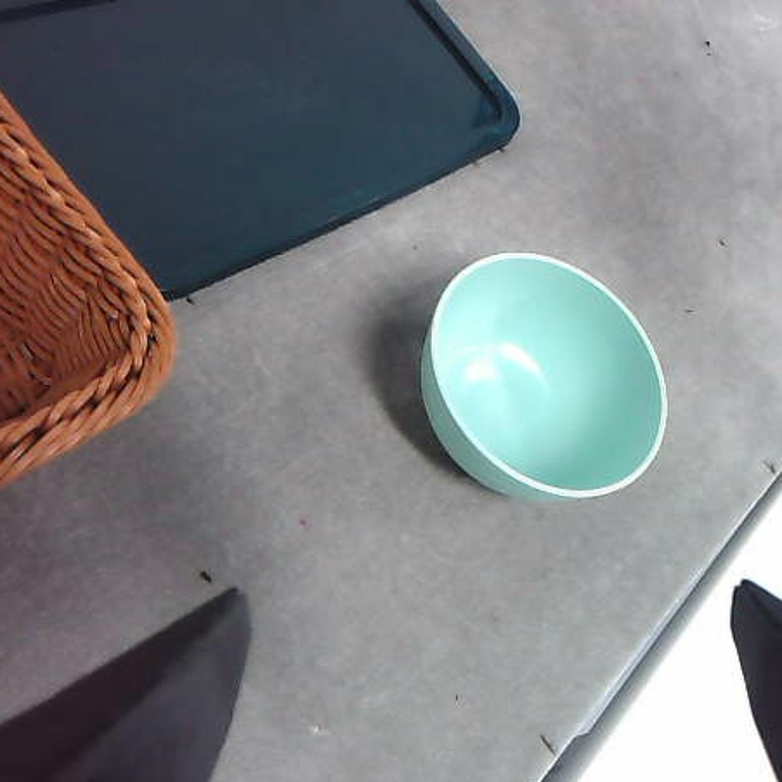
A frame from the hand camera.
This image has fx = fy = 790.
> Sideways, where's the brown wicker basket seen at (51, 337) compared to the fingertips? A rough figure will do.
164 millimetres to the left
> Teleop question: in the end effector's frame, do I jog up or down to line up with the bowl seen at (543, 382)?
down
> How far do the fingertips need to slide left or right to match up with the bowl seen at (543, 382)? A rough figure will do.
25 millimetres to the right
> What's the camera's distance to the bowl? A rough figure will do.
approx. 408 millimetres
